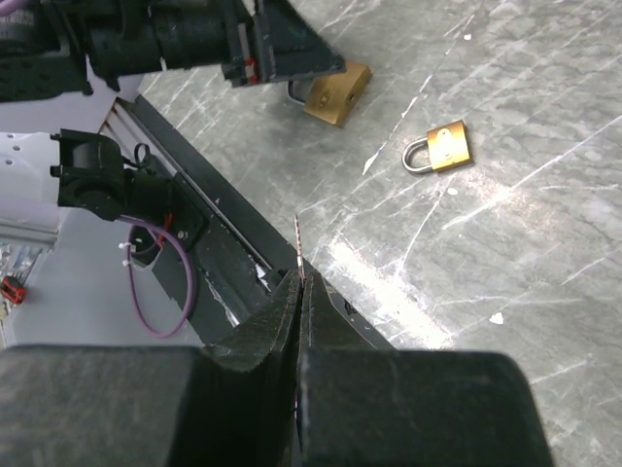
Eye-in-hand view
If a person looks straight into the lens, is the larger brass padlock seen at (333, 96) on their left side relative to the smaller brass padlock seen at (445, 141)? -> No
Shove the larger brass padlock seen at (333, 96) away from the smaller brass padlock seen at (445, 141): does it go right or left in this picture? -> Left
